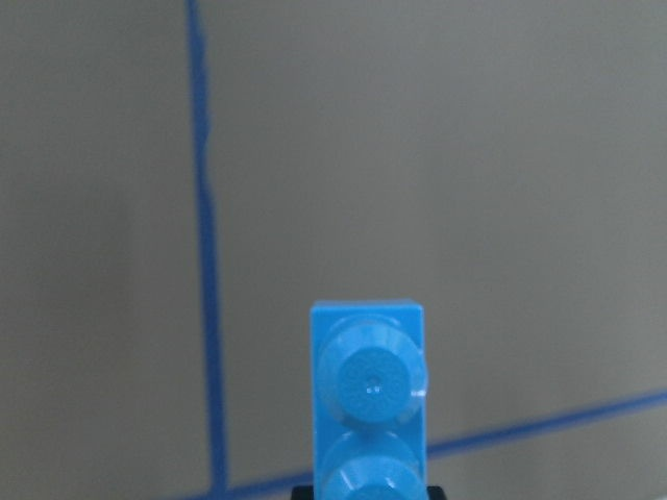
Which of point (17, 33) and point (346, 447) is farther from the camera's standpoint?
point (17, 33)

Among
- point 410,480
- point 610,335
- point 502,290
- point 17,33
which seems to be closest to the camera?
point 410,480

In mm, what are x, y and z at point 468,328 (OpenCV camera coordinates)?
(92, 52, 333)

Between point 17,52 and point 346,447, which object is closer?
point 346,447

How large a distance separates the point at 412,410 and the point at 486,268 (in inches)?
8.66

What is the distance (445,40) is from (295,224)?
0.528 feet

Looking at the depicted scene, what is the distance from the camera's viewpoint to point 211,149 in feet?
0.92

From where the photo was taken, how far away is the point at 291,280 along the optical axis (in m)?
0.30

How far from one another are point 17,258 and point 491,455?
1.050ft

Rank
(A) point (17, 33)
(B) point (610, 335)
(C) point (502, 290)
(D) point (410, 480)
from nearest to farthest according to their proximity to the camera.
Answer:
(D) point (410, 480)
(A) point (17, 33)
(C) point (502, 290)
(B) point (610, 335)

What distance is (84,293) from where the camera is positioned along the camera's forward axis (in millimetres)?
262

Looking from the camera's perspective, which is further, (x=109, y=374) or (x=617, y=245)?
(x=617, y=245)

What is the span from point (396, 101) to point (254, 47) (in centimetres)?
9.5

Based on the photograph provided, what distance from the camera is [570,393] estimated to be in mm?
359

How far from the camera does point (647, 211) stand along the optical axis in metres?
0.38

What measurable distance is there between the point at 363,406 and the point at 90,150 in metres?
0.21

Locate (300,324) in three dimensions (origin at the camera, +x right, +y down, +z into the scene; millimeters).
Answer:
(-20, 44, 297)

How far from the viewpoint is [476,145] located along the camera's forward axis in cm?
33.2

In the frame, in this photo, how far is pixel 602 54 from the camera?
36.2 centimetres

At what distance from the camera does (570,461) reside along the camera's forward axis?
14.13 inches

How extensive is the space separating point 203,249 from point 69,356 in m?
0.09

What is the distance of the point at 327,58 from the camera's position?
0.30 meters

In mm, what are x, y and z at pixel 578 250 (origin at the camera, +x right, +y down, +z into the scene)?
(182, -2, 359)
